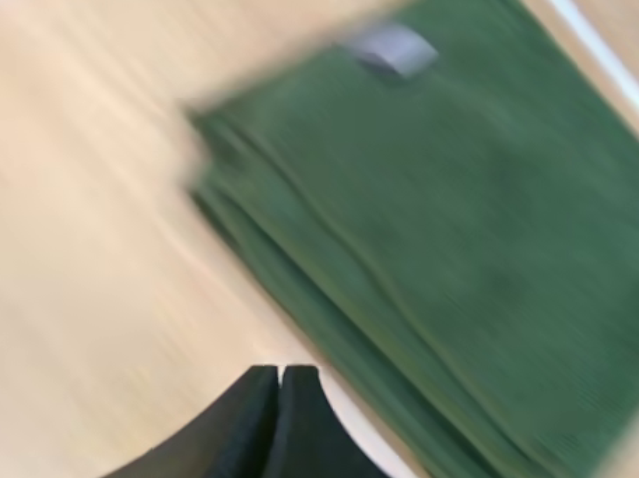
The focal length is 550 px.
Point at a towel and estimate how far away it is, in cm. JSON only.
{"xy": [460, 222], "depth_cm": 22.9}
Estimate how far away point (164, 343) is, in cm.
19.0
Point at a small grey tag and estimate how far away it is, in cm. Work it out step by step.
Location: (392, 48)
Edge pixels: (353, 36), (432, 60)
Apparent size = √((432 - 353)² + (60 - 36)²) = 83 px
Actual size ≈ 3.7 cm
Depth = focal length × actual size / apparent size = 550 × 3.7 / 83 = 24.5 cm
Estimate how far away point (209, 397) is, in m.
0.192
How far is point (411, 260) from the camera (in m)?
0.218
